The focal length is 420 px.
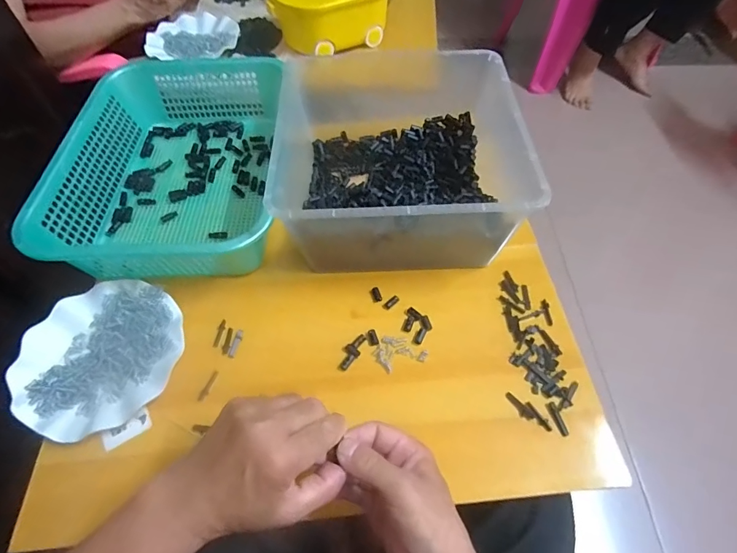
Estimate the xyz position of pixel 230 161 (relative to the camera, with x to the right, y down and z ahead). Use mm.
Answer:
(-220, -183, 663)

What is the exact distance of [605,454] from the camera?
41.7 cm

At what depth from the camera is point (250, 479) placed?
27.4cm

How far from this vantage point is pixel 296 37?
2.685 feet

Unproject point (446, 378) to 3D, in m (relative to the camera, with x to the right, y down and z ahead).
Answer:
(0.087, 0.114, 0.468)

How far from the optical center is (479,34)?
1.88 meters

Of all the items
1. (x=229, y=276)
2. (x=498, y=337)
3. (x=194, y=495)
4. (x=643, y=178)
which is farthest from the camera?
(x=643, y=178)

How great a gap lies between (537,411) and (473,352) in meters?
0.09

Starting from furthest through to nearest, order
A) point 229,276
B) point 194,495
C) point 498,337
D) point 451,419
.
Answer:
point 229,276 → point 498,337 → point 451,419 → point 194,495

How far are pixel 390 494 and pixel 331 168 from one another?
1.586ft

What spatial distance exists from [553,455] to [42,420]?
532 millimetres

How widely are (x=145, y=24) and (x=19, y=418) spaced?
0.80 m

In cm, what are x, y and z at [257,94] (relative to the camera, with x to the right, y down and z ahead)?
(-18.5, -30.3, 69.4)

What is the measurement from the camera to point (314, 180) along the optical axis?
62.4cm

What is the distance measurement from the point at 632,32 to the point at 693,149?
0.47m

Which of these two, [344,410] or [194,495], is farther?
[344,410]

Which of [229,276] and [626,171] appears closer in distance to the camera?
[229,276]

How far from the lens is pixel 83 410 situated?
1.462 feet

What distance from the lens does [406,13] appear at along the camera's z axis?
1034 mm

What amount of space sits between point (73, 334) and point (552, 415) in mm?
559

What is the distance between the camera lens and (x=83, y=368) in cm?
46.8

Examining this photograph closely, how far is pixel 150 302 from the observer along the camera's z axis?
0.50 m

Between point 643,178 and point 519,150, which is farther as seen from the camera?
point 643,178
